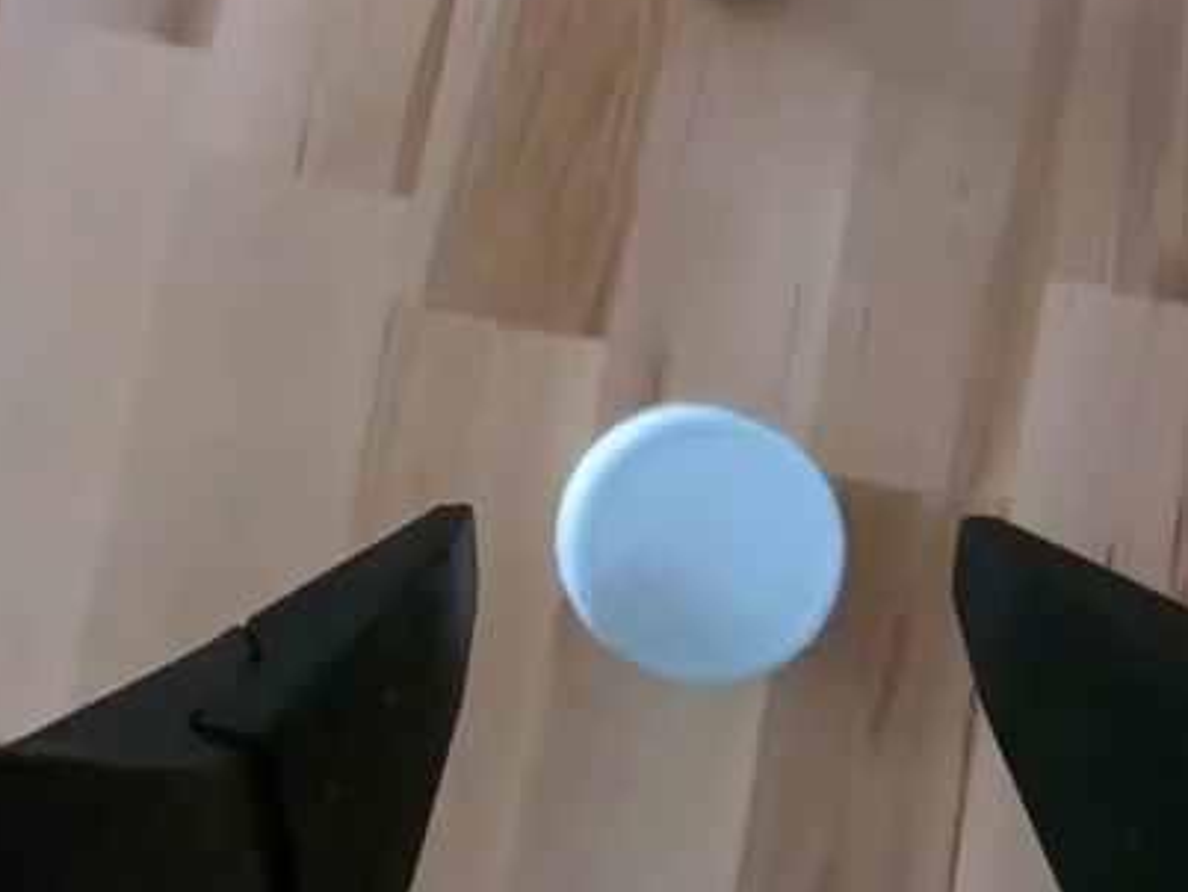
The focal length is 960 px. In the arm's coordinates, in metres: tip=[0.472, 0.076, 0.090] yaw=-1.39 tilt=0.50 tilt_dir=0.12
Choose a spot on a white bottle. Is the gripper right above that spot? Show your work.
White bottle: pixel (701, 539)
Going straight down, the gripper lands at: (721, 563)
Gap right in the image ≈ -0.002 m
Gap up in the image ≈ 0.003 m
Image right, in the arm's axes = (cos(yaw), sin(yaw)) = (cos(-1.39), sin(-1.39)) = (0.180, -0.984)
Image up, in the arm's axes = (-sin(yaw), cos(yaw)) = (0.984, 0.180)
Move = gap right × image right + gap up × image up = -0.002 × (0.180, -0.984) + 0.003 × (0.984, 0.180) = (0.003, 0.003) m
Goal = tip + move = (0.472, 0.076) + (0.003, 0.003) = (0.475, 0.079) m
Distance to move = √(0.003² + 0.003²) = 0.004 m
Lined up (within 0.02 m)? 0.004 < 0.02, so yes
